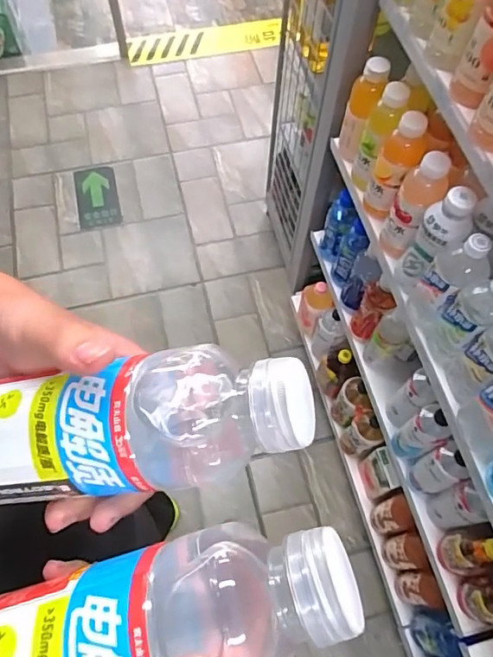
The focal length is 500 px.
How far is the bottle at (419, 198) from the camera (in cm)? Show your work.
Edge pixels: (448, 155), (381, 247)
Physical size ≈ 18.3 cm
Size in pixels = √((448 − 381)² + (247 − 155)²) = 114 px
Depth = focal length × physical size ÷ size in pixels = 500 × 18.3 ÷ 114 = 80.3 cm
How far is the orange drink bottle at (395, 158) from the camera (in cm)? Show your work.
Edge pixels: (424, 115), (366, 211)
Physical size ≈ 18.9 cm
Size in pixels = √((424 − 366)² + (211 − 115)²) = 112 px
Depth = focal length × physical size ÷ size in pixels = 500 × 18.9 ÷ 112 = 84.4 cm
